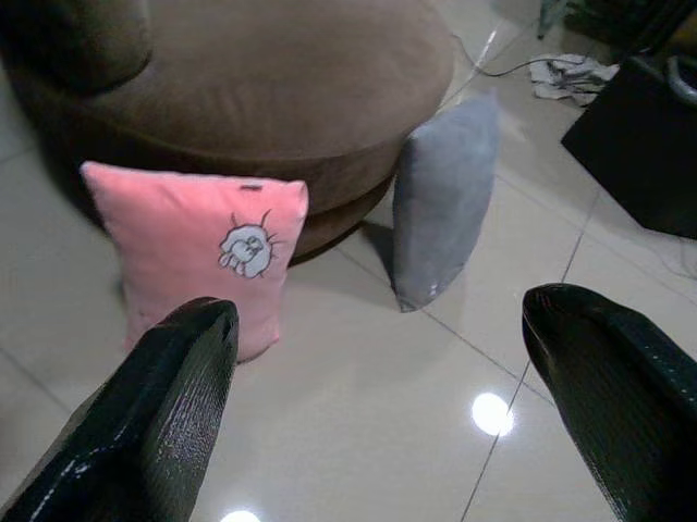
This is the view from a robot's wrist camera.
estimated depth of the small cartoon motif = 22 inches
